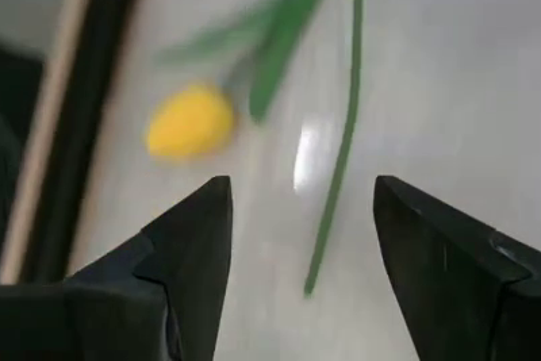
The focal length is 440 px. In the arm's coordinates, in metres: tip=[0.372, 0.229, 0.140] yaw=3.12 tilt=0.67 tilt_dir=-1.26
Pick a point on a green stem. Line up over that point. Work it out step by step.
Green stem: at (326, 223)
Going straight down, the gripper lands at: (345, 223)
Error right in the image ~ -0.010 m
Error up in the image ~ 0.001 m
Image right, in the arm's axes = (cos(yaw), sin(yaw)) = (cos(3.12), sin(3.12)) = (-1.000, 0.022)
Image up, in the arm's axes = (-sin(yaw), cos(yaw)) = (-0.022, -1.000)
Move = error right * image right + error up * image up = -0.010 * (-1.000, 0.022) + 0.001 * (-0.022, -1.000) = (0.010, -0.001) m
Target = tip + move = (0.372, 0.229) + (0.010, -0.001) = (0.382, 0.228) m
Length of the move = sqrt(0.010**2 + (-0.001)**2) = 0.010 m
Lined up already (within 0.02 m)? 0.010 < 0.02, so yes
